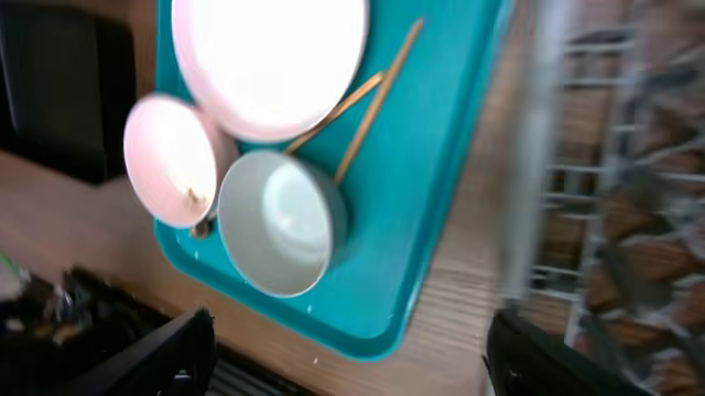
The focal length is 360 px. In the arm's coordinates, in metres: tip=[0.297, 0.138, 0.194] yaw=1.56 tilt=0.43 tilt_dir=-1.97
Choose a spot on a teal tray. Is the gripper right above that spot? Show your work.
Teal tray: at (438, 218)
Where the gripper would land: (450, 181)
Error right in the image ≈ -0.006 m
Error up in the image ≈ -0.029 m
Image right, in the arm's axes = (cos(yaw), sin(yaw)) = (cos(1.56), sin(1.56)) = (0.011, 1.000)
Image up, in the arm's axes = (-sin(yaw), cos(yaw)) = (-1.000, 0.011)
Move = error right × image right + error up × image up = -0.006 × (0.011, 1.000) + (-0.029) × (-1.000, 0.011) = (0.029, -0.006) m
Goal = tip + move = (0.297, 0.138) + (0.029, -0.006) = (0.326, 0.132) m
Length of the move = √(0.029² + (-0.006)²) = 0.030 m
Lined up (within 0.02 m)? 0.030 ≥ 0.02, so no
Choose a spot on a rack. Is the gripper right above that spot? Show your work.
Rack: at (628, 198)
Where the gripper would land: (450, 181)
Error right in the image ≈ 0.112 m
Error up in the image ≈ -0.004 m
Image right, in the arm's axes = (cos(yaw), sin(yaw)) = (cos(1.56), sin(1.56)) = (0.011, 1.000)
Image up, in the arm's axes = (-sin(yaw), cos(yaw)) = (-1.000, 0.011)
Move = error right × image right + error up × image up = 0.112 × (0.011, 1.000) + (-0.004) × (-1.000, 0.011) = (0.005, 0.112) m
Goal = tip + move = (0.297, 0.138) + (0.005, 0.112) = (0.302, 0.250) m
Length of the move = √(0.005² + 0.112²) = 0.112 m
Lined up (within 0.02 m)? 0.112 ≥ 0.02, so no
